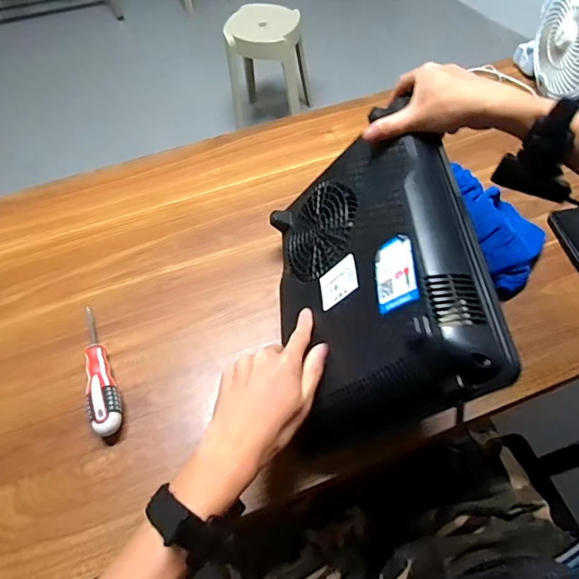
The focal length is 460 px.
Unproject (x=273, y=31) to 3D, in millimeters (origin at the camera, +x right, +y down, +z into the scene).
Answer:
(-56, -910, 1521)

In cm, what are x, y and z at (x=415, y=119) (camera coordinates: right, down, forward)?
(13.0, -17.5, 44.6)

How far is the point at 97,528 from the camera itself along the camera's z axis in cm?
52.6

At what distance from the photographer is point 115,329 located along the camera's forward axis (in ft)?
2.081

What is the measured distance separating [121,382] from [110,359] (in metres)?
0.039

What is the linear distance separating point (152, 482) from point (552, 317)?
0.530 metres

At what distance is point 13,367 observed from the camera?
615 mm

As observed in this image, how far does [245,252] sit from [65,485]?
0.352 m

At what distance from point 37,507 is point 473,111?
611mm

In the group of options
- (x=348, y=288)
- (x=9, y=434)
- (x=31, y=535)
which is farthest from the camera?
(x=9, y=434)

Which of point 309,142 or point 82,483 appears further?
point 309,142

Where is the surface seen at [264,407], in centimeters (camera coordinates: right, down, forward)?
(-2.1, 10.1, 41.4)

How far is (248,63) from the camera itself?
5.921ft

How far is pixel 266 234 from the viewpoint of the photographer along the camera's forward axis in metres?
0.684

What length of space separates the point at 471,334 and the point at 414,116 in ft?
0.757

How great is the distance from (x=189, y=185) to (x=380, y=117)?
39.3cm

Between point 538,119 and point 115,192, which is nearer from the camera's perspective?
point 538,119

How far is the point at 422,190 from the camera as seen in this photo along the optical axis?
0.431m

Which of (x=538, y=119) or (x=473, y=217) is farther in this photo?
(x=473, y=217)

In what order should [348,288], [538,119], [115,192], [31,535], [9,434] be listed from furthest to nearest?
[115,192], [9,434], [31,535], [348,288], [538,119]

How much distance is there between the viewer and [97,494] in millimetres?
541

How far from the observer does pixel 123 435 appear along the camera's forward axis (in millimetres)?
563

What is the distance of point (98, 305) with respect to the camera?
652mm
